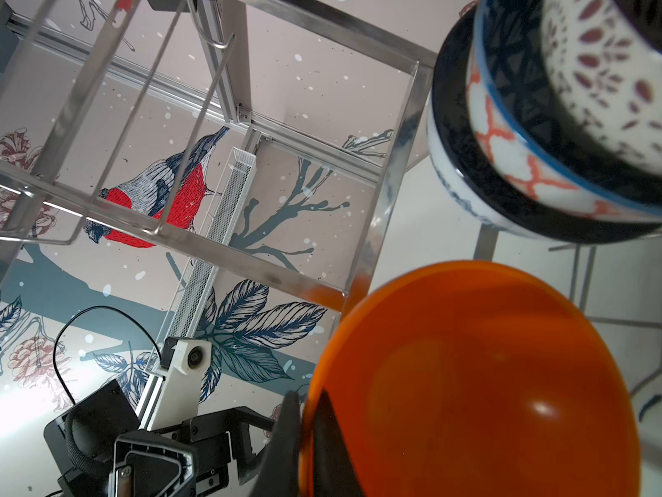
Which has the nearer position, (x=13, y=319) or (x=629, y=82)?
(x=629, y=82)

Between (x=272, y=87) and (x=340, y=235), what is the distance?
344 millimetres

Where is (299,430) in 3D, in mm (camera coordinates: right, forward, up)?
(-9, 75, -46)

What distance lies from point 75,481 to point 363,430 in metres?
0.342

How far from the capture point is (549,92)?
9.1 centimetres

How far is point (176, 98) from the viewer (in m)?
0.634

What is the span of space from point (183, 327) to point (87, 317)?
22.3cm

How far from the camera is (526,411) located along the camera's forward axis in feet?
0.414

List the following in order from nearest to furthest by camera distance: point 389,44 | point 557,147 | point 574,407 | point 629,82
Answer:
1. point 629,82
2. point 557,147
3. point 574,407
4. point 389,44

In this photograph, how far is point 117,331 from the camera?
23.07 inches

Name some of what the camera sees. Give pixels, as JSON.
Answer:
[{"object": "plain orange bowl", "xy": [469, 378]}]

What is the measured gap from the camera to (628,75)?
7.1 cm

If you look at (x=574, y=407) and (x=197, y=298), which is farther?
(x=197, y=298)

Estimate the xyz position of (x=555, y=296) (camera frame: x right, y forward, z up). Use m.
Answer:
(0.078, 0.106, -0.016)

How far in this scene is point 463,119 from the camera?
0.119m

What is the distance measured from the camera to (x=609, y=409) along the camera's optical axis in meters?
0.107

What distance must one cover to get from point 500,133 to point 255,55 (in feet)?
1.712

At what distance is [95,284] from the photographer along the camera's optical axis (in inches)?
23.04
